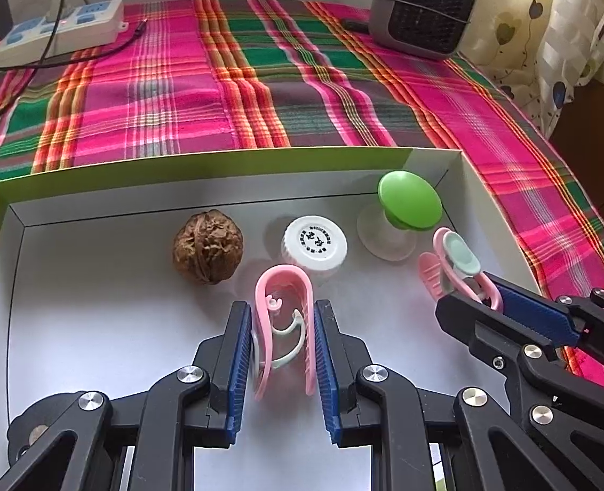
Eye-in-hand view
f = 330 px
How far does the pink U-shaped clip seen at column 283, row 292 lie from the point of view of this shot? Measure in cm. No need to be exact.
12 centimetres
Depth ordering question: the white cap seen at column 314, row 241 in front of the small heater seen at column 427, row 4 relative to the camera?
Yep
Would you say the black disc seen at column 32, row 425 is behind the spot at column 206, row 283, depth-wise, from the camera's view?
Nope
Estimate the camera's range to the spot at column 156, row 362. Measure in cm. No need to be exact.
11 centimetres
